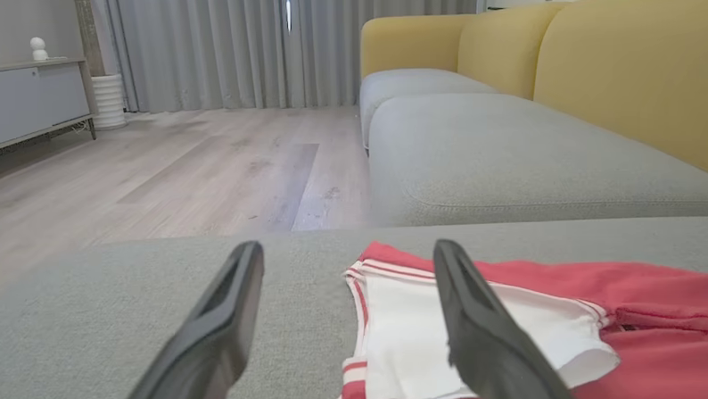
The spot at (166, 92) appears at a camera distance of 373.2 centimetres.
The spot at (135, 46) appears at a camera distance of 361.0 centimetres.
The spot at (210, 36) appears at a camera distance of 359.4 centimetres.
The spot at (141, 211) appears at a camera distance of 158.1 centimetres.
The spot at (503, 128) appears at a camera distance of 95.3 centimetres.
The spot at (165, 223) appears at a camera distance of 146.3 centimetres.
